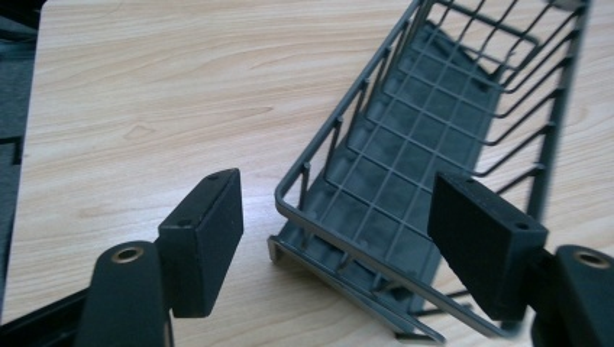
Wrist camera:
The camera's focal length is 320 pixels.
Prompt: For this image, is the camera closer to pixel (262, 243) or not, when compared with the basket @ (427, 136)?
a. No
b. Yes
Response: b. Yes

